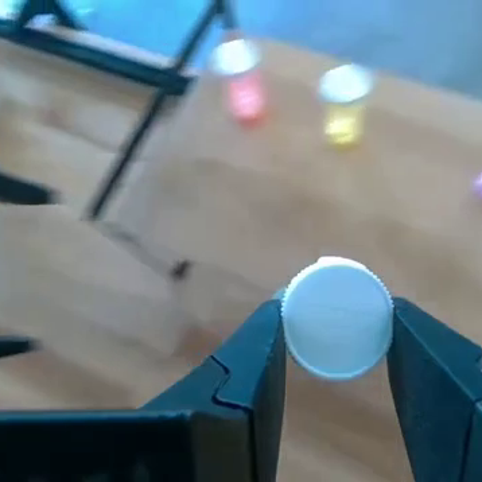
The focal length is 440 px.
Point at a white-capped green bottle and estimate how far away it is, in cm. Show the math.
Position in the image: (337, 317)
Edge pixels: (336, 257), (336, 379)
Size in the image = 379 - 257 = 122 px
Actual size ≈ 2.7 cm
Depth = focal length · actual size / size in the image = 440 · 2.7 / 122 = 9.7 cm
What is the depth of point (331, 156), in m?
0.33
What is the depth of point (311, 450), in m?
0.40
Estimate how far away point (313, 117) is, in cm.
34.6
